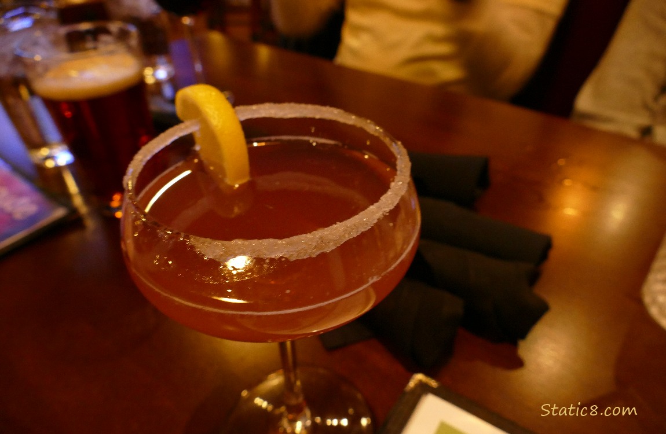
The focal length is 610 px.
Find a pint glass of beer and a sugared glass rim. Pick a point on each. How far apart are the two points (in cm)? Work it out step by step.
Pint glass of beer: pixel (92, 97), depth ≈ 39.5 cm
Sugared glass rim: pixel (293, 242), depth ≈ 22.0 cm
Gap in the image plane ≈ 16.6 cm
Depth gap = 39.5 - 22.0 = 17.5 cm
Straight-line distance = √(gap in the image plane² + depth gap²) = √(16.6² + 17.5²) = 24.1 cm
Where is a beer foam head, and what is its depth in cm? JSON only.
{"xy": [89, 76], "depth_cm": 39.4}
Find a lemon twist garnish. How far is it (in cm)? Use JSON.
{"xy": [216, 133], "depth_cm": 26.7}
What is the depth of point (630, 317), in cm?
33.3
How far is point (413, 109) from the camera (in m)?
0.528
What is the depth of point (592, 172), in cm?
44.2
